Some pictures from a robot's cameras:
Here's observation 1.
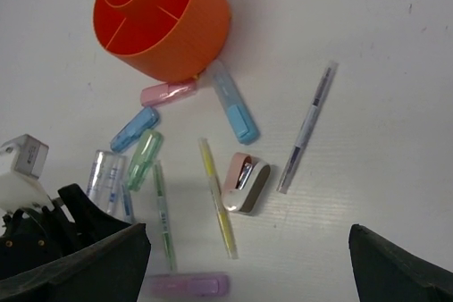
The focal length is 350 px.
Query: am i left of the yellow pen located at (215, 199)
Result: no
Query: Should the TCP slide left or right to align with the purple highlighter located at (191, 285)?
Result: left
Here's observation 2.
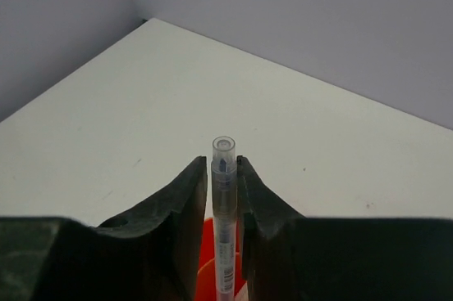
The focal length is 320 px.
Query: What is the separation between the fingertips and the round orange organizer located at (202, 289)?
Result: 119 mm
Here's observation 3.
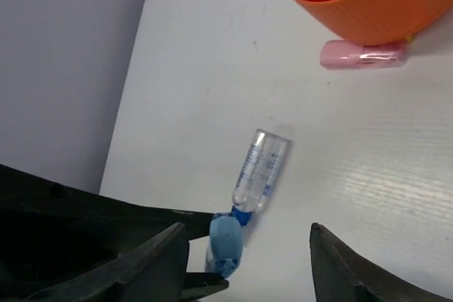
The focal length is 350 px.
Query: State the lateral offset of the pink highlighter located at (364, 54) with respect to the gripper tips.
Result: right by 98 mm
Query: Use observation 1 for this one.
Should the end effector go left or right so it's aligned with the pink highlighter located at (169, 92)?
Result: left
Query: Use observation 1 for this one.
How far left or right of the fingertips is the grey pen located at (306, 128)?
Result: right by 53 mm
